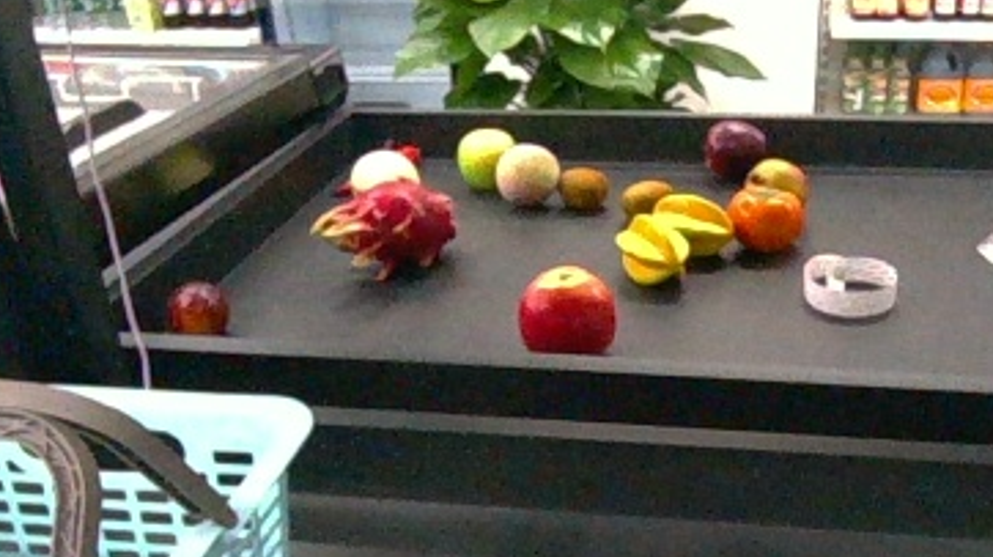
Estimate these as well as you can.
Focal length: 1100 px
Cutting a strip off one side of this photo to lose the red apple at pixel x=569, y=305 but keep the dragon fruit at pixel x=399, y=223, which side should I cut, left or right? right
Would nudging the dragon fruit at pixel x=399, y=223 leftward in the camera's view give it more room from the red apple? yes
